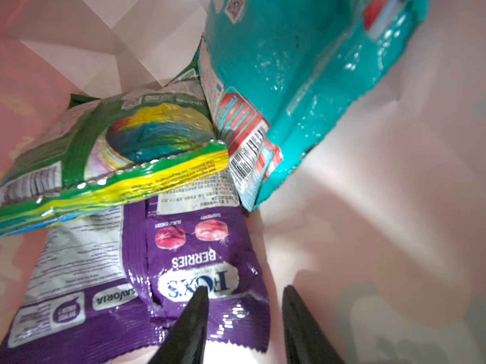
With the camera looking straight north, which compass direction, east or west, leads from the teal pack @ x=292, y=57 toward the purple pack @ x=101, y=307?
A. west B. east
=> A
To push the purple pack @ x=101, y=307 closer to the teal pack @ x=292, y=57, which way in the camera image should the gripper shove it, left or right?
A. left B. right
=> B
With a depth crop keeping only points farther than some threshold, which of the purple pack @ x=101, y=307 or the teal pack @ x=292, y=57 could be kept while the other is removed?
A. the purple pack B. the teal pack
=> A
